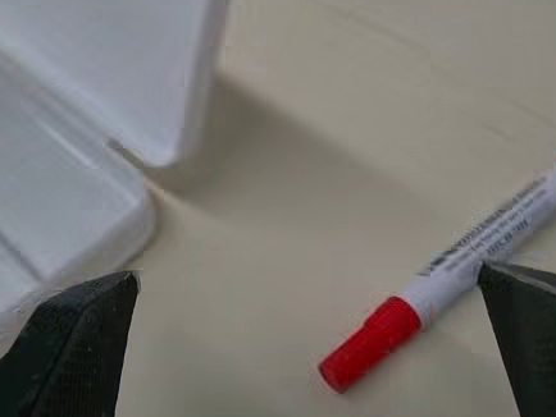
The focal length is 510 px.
| dist the point at (431, 138) to the white rectangular plastic pencil case at (12, 168) | 6.7 in |
| dist the point at (372, 193) to the point at (340, 150) | 1.0 in |
| dist the point at (324, 270) to the point at (26, 141) | 4.9 in |
